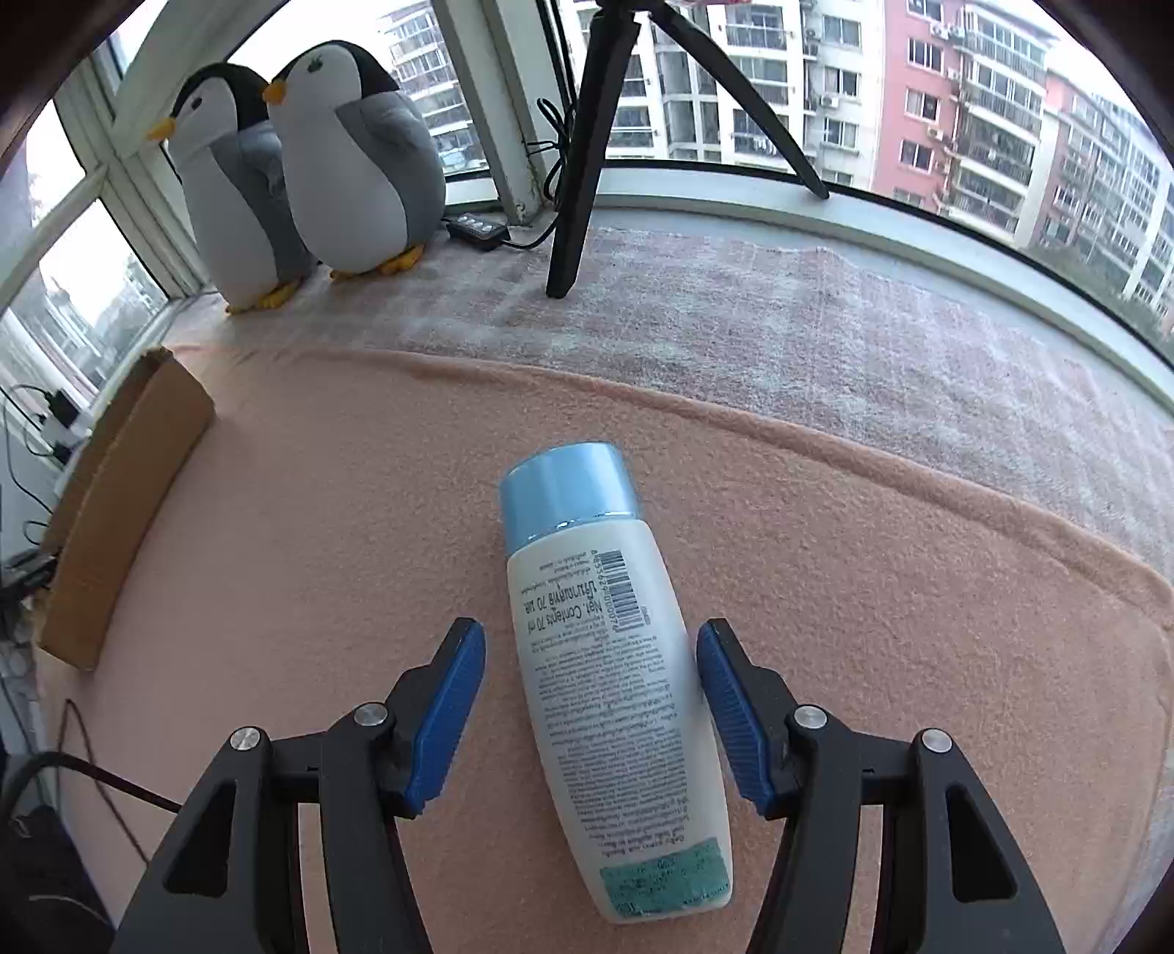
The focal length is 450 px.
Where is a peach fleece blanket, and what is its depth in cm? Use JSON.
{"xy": [880, 587], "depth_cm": 12.8}
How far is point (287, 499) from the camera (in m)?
0.197
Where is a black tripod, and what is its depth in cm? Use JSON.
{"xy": [587, 132], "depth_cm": 16.0}
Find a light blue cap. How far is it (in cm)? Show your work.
Pixel: (571, 493)
Edge pixels: (502, 510), (627, 474)
Size in the image = sqrt((627 - 502)^2 + (510 - 474)^2) = 130 px
Physical size ≈ 3.8 cm
Distance = focal length * physical size / size in the image = 450 * 3.8 / 130 = 13.2 cm
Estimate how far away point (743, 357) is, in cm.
18.8
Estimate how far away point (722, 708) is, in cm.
9.0
